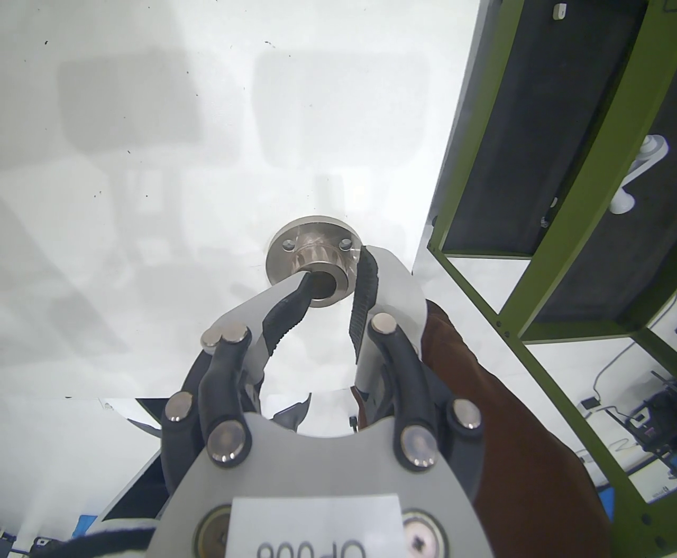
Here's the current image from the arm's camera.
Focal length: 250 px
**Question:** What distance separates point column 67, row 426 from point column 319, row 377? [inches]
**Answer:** The distance is about 76.7 inches.

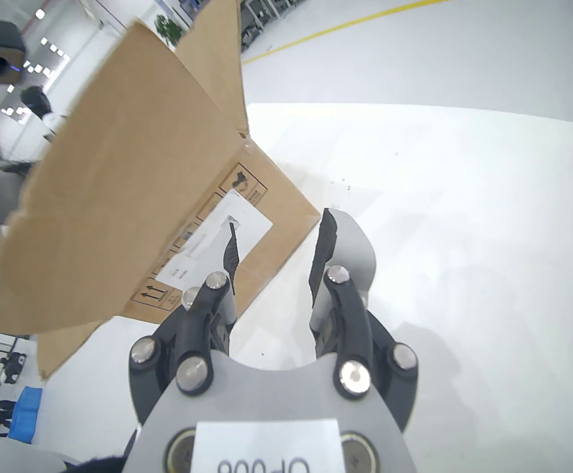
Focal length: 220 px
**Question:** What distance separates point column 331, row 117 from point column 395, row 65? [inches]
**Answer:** The distance is about 53.8 inches.

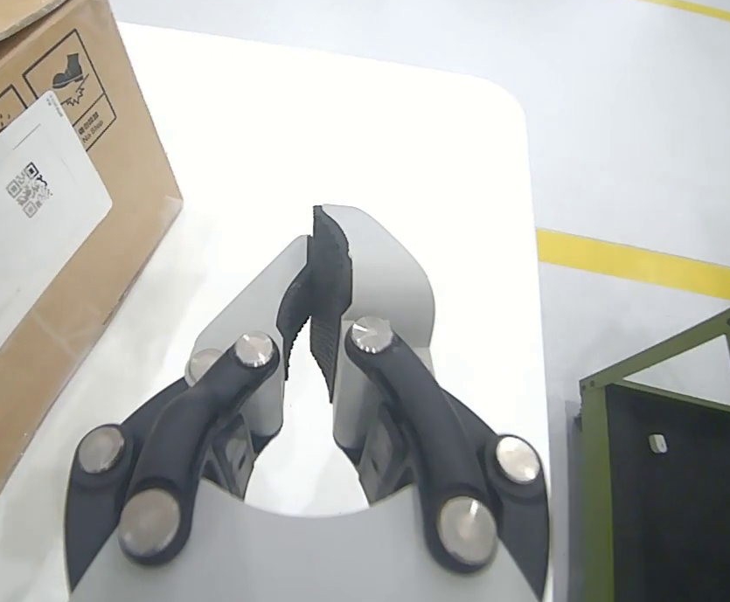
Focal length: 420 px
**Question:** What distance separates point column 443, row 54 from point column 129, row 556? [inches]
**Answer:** The distance is about 62.6 inches.

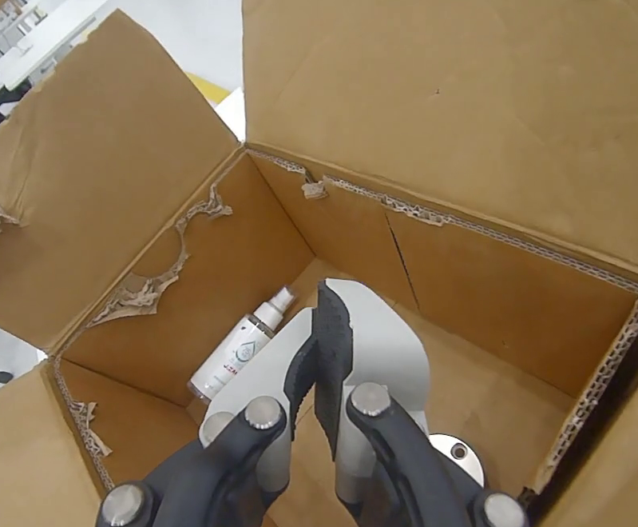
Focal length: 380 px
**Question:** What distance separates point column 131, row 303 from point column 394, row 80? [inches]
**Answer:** The distance is about 9.8 inches.

